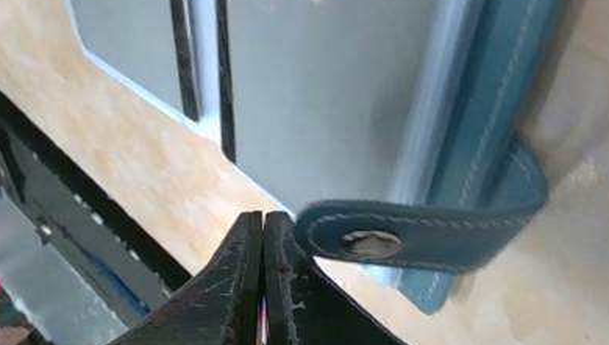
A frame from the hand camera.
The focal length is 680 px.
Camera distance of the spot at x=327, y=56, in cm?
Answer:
approx. 13.4 cm
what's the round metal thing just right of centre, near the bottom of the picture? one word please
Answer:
snap
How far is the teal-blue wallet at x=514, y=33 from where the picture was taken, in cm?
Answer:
approx. 10.6 cm
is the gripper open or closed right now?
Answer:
the gripper looks closed, with its black fingers together.
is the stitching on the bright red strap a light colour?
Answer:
the stitching is light, but the strap is teal-blue rather than bright red.
